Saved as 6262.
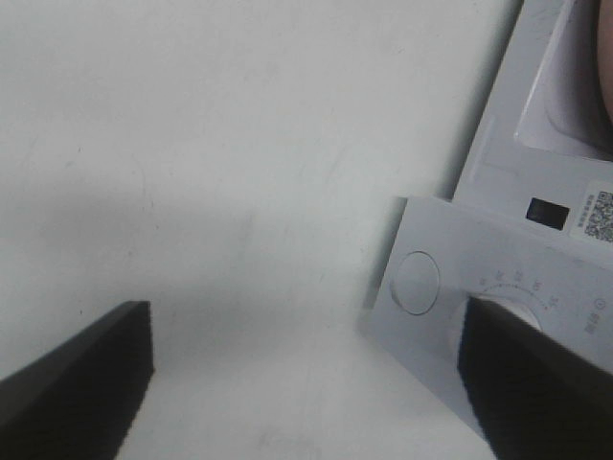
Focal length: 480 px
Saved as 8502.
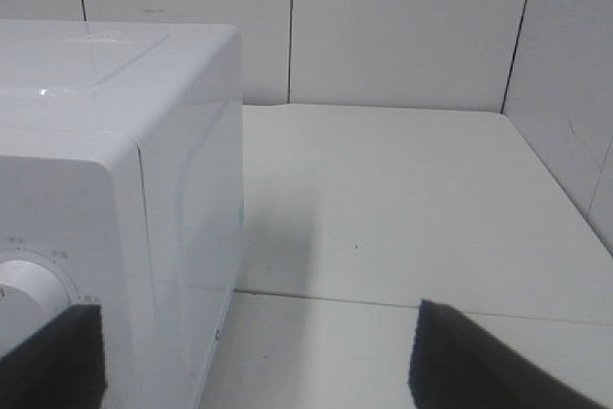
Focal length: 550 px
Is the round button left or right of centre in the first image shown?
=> right
